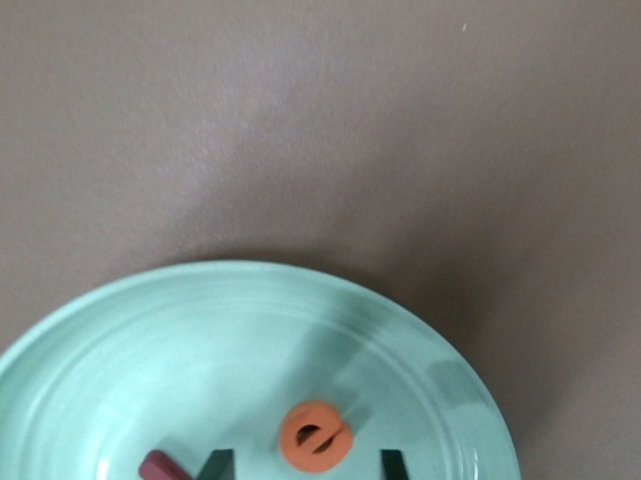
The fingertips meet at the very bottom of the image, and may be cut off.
**Range to the round pale green plate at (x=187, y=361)?
A: 10 cm
B: 17 cm**
B: 17 cm

**do i go right to grab the round pale green plate?
A: Yes
B: No**
B: No

**How much up or down, in gripper terms, separates the jaws' aim from the round pale green plate?
A: down 4 cm
B: up 4 cm**
B: up 4 cm

